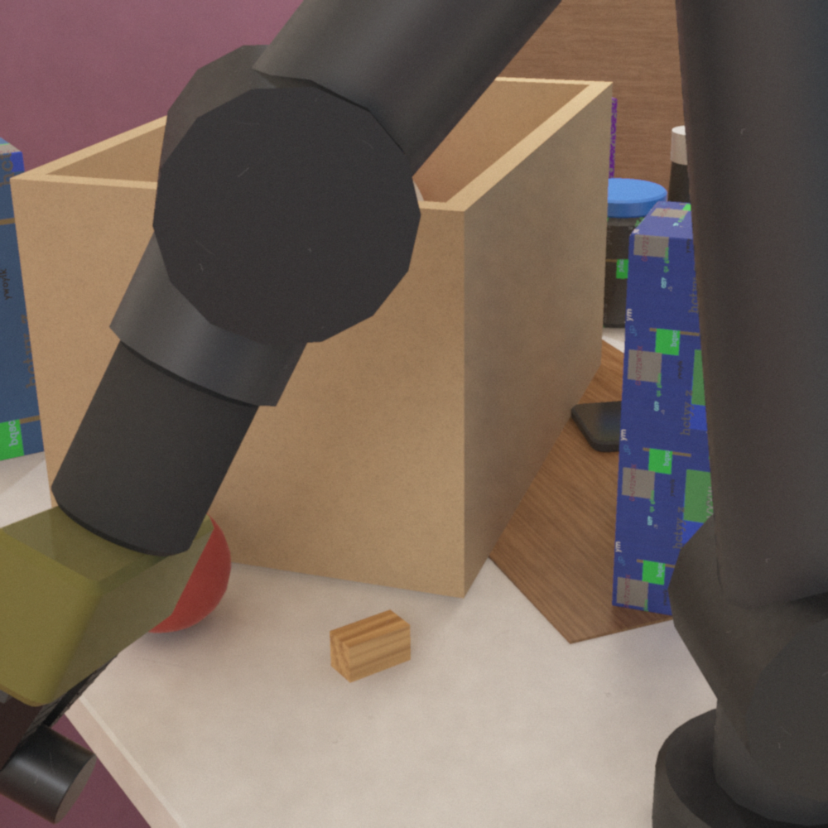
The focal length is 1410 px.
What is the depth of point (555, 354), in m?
0.94
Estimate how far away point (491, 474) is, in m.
0.81
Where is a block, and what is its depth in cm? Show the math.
Pixel: (370, 645)
Edge pixels: (330, 660), (409, 631)
Size in the image = sqrt((409 - 330)^2 + (660 - 631)^2) = 84 px
Actual size: about 4.3 cm
Distance = focal length * actual size / size in the image = 1410 * 4.3 / 84 = 72.2 cm
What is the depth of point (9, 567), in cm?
44.5
